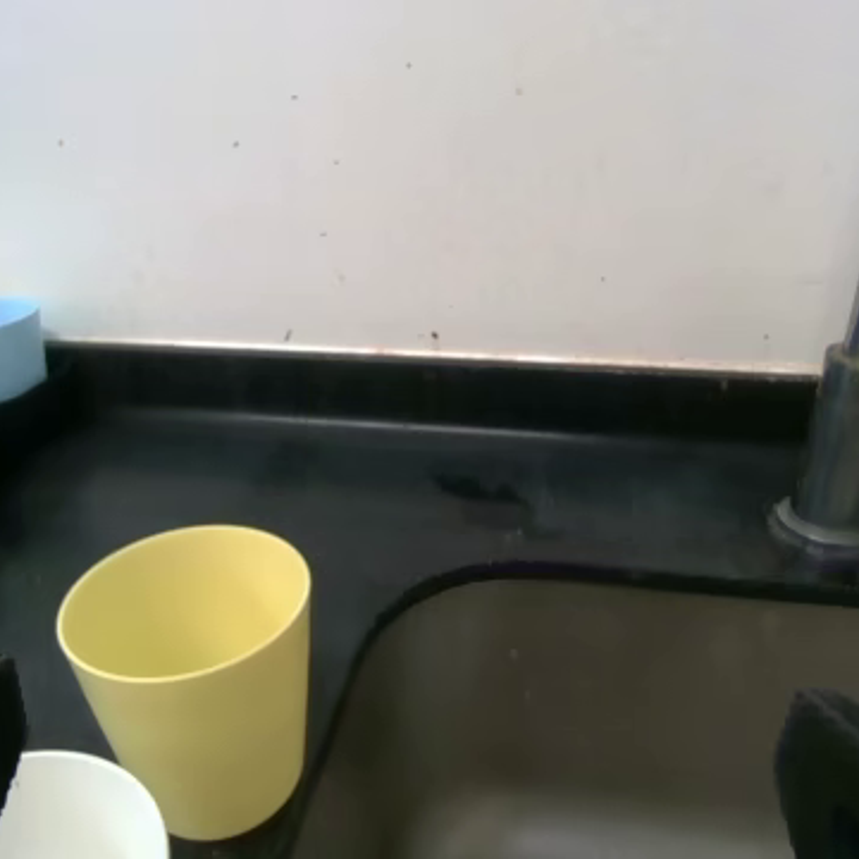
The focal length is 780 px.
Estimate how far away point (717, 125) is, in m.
0.428
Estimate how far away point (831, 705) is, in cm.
8.9
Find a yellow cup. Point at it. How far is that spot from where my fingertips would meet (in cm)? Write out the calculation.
Where the fingertips would meet: at (402, 714), depth ≈ 9.7 cm
Yellow cup: at (182, 616), depth ≈ 28.0 cm
Ahead = object depth - fingertip depth = 28.0 - 9.7 = 18.3 cm
Right of the fingertips ≈ -7.8 cm
Down from the fingertips ≈ 3.0 cm
Distance = √(ahead² + right² + down²) = √(18.3² + (-7.8)² + 3.0²) = 20.1 cm
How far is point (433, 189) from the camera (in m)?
0.473
